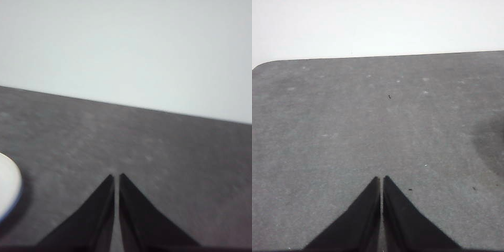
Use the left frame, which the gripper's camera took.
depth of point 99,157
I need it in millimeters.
486 mm
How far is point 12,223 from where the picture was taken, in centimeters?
32.3 cm
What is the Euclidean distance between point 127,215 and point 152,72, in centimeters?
63.7 cm
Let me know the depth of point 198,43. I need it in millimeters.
637 mm
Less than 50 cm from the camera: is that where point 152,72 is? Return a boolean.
false
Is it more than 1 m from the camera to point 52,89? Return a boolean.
false
